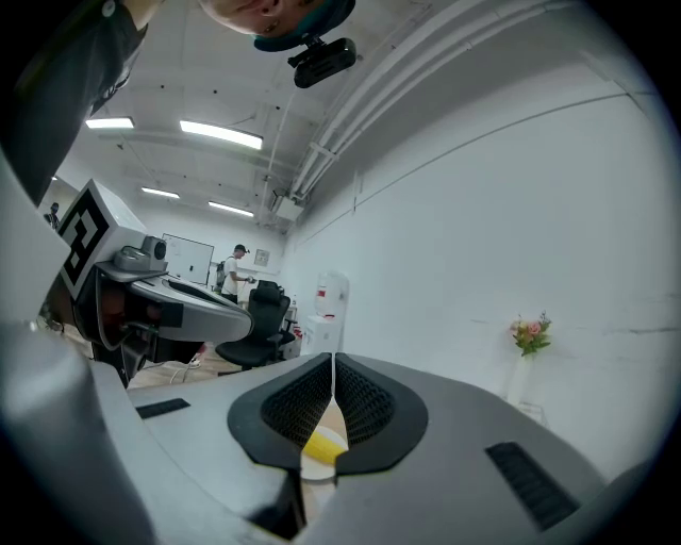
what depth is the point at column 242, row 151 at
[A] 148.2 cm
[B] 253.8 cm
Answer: B
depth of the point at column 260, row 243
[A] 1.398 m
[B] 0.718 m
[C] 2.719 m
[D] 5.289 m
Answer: D
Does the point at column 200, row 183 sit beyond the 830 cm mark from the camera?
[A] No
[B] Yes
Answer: A
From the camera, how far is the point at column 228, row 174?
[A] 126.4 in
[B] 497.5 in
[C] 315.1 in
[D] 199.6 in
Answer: A
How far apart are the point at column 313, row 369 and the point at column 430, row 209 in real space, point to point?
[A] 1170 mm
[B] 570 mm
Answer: A
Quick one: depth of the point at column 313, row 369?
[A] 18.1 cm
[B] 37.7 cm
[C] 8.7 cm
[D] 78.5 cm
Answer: C
